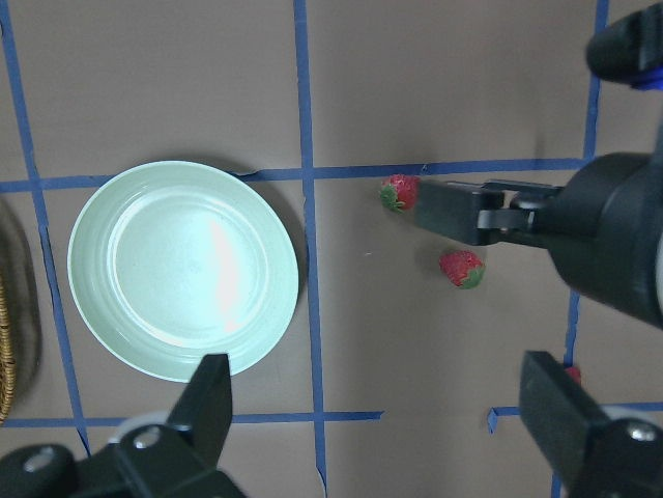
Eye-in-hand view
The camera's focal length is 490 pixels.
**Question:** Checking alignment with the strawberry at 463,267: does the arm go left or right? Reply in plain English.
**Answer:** Relative to my fingers, the strawberry at 463,267 is on my right.

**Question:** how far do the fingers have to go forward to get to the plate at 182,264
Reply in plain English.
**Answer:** The approach depth from the fingertips to the plate at 182,264 is about 266mm.

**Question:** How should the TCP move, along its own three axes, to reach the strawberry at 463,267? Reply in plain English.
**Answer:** Measured from the fingertips in the gripper's own frame, the strawberry at 463,267 lies 87mm to the right, 29mm down and 248mm forward.

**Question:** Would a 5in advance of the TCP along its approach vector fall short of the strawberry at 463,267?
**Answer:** yes

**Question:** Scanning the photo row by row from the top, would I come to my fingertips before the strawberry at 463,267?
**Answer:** No.

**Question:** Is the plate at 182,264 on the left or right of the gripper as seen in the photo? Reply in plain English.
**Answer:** To center on the plate at 182,264, the arm must translate left.

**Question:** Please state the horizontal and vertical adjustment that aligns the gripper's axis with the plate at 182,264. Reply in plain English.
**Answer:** The alignment correction needed for the plate at 182,264 in gripper coordinates is 157mm to the left and 32mm down.

